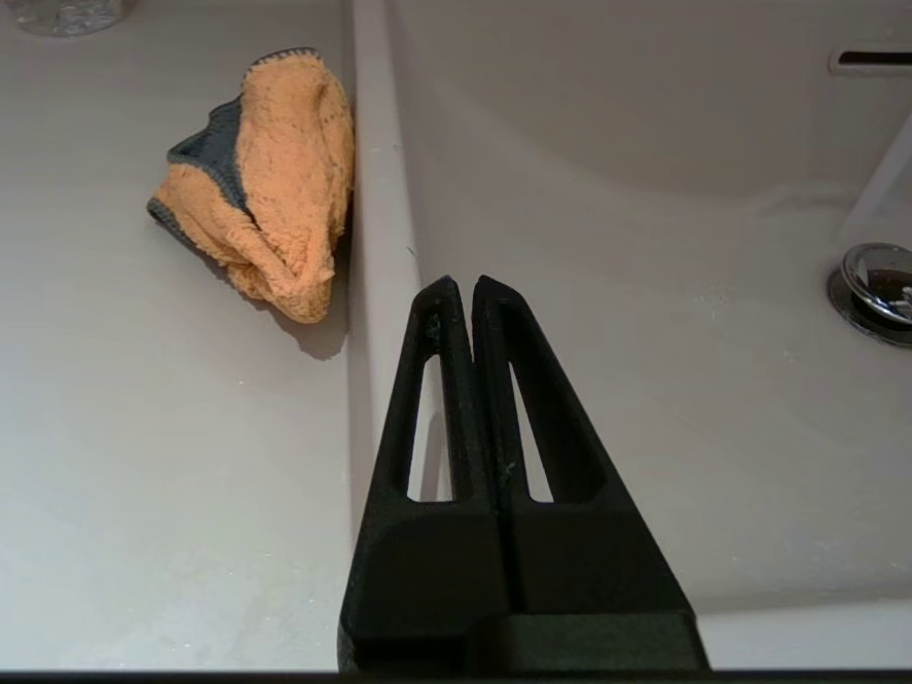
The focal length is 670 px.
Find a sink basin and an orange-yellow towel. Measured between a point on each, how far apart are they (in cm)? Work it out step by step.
Sink basin: pixel (673, 383), depth ≈ 29.9 cm
Orange-yellow towel: pixel (272, 177), depth ≈ 22.1 cm
Gap in the image plane ≈ 18.0 cm
Depth gap = 29.9 - 22.1 = 7.8 cm
Straight-line distance = sqrt(gap in the image plane^2 + depth gap^2) = sqrt(18.0^2 + 7.8^2) = 19.6 cm
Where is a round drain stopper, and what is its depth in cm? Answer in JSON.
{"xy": [900, 289], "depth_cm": 33.0}
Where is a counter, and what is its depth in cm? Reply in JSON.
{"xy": [6, 363], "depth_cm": 24.0}
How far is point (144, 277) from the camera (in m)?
0.273
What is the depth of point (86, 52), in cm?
39.4
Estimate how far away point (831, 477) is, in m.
0.267
